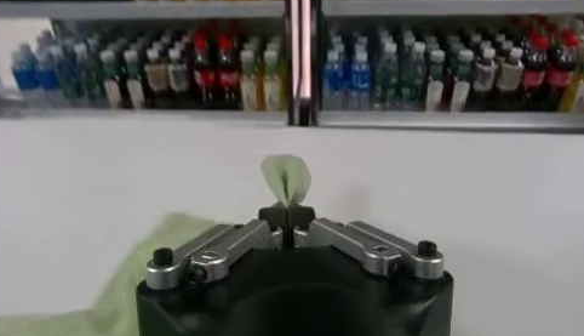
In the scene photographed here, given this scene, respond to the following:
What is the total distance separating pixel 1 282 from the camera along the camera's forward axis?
0.239 metres

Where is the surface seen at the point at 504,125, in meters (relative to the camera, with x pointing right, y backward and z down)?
(0.608, -1.134, -0.122)

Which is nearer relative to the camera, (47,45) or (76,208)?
(76,208)

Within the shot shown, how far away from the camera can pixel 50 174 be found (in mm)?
324

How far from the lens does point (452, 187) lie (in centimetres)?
29.8

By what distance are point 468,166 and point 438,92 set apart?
92.7cm

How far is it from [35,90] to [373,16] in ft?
3.670

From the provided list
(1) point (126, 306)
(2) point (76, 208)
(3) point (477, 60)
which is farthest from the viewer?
(3) point (477, 60)

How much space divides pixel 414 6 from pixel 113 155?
0.937 meters

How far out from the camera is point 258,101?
124.1cm

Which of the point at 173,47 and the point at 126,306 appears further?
the point at 173,47

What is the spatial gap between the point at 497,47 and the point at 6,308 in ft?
4.197

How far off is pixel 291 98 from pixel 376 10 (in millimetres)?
335

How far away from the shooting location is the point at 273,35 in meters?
1.317

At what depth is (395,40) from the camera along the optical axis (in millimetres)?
1209

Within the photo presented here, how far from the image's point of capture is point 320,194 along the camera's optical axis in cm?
29.5

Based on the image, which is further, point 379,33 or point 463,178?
point 379,33

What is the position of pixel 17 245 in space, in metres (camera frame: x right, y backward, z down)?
(-0.177, -0.262, 0.050)

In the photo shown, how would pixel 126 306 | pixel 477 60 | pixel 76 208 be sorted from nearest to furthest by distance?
pixel 126 306 → pixel 76 208 → pixel 477 60

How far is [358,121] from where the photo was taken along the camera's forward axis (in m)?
1.181

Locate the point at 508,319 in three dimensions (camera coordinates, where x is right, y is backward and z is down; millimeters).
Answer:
(113, -210, 79)

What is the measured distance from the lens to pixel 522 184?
0.299 metres

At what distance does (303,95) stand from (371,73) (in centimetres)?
22.2
